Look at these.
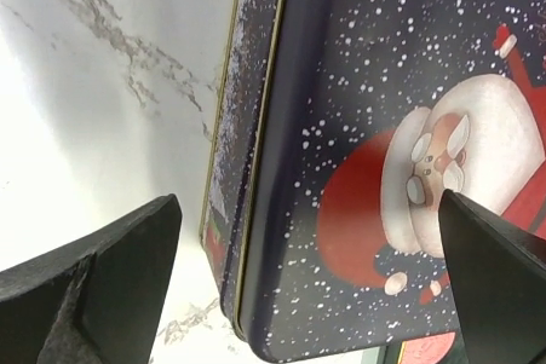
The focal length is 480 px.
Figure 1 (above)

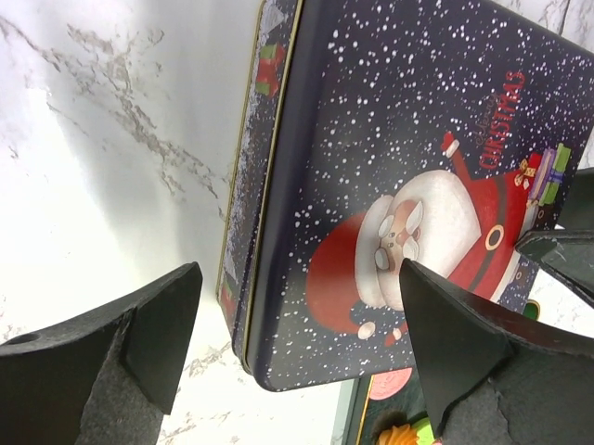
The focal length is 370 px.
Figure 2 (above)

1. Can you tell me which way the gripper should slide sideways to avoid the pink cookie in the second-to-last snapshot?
Left
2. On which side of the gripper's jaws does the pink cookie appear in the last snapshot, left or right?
Right
